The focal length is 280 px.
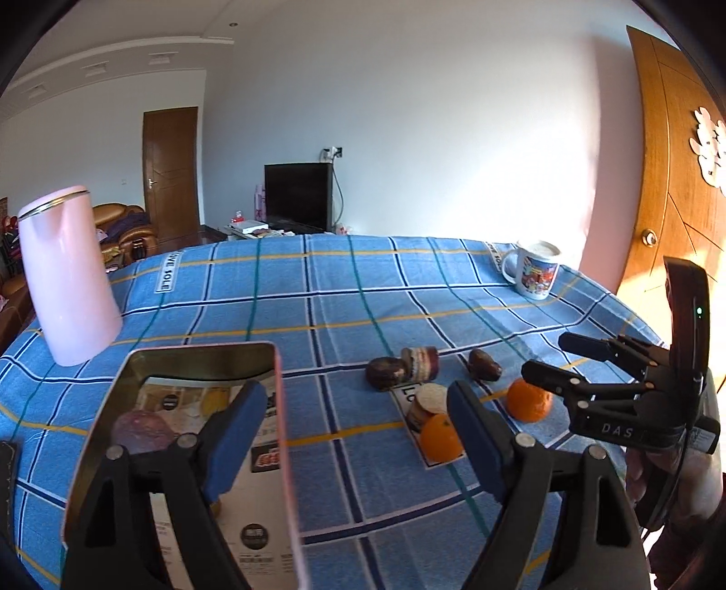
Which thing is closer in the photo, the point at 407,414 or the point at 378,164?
the point at 407,414

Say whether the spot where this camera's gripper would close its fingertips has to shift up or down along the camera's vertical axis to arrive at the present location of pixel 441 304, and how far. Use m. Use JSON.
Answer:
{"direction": "up", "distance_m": 0.044}

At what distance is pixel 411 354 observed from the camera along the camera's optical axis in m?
0.251

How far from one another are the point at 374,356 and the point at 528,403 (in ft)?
0.537

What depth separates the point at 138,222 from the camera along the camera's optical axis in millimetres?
2414

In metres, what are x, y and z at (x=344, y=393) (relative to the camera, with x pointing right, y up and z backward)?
(-0.009, -0.074, -0.243)

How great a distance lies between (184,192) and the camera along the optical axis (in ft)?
11.063

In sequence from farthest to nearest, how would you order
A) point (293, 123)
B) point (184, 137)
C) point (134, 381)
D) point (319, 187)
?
point (184, 137) > point (293, 123) > point (319, 187) > point (134, 381)

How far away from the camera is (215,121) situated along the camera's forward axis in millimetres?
2712

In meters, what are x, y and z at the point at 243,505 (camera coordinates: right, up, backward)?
(-0.073, -0.128, -0.139)

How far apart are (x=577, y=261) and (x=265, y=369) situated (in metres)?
1.243

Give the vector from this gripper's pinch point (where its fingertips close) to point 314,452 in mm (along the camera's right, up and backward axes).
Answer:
(-30, -71, -56)

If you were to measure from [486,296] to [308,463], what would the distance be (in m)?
0.390

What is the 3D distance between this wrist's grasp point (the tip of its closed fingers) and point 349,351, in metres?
0.166

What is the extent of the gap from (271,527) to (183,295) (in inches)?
13.75

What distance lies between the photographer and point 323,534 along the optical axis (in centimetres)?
13.0

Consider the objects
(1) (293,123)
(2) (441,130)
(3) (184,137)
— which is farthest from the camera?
(3) (184,137)

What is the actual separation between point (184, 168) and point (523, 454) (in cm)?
462.2

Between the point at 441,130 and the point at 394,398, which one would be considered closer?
the point at 394,398

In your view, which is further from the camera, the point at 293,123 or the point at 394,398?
the point at 293,123

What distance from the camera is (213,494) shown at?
2.28 inches

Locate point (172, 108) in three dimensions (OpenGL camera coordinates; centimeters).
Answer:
(-265.1, 293.6, -255.2)

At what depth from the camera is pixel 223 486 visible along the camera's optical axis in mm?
65

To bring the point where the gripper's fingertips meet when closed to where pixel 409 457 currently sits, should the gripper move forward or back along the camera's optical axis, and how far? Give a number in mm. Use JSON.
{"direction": "forward", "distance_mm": 55}

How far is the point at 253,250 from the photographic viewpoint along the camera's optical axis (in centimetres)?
42.5

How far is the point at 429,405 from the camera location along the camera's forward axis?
0.655ft

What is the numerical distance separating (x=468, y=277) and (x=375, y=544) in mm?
453
